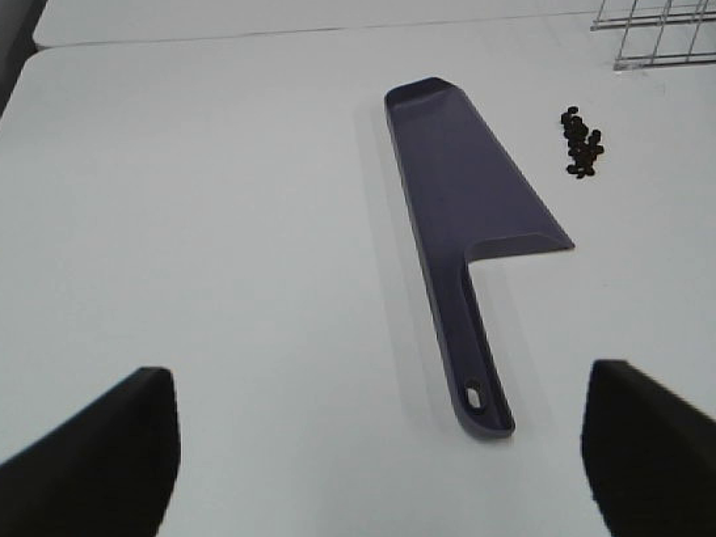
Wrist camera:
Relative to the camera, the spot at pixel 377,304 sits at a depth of 17.7 in.
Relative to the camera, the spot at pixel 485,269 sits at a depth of 18.4 in.
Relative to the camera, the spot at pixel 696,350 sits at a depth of 16.4 in.
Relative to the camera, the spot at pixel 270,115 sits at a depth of 23.0 in.
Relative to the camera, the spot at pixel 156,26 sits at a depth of 26.9 in.
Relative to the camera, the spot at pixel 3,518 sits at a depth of 2.9 in.
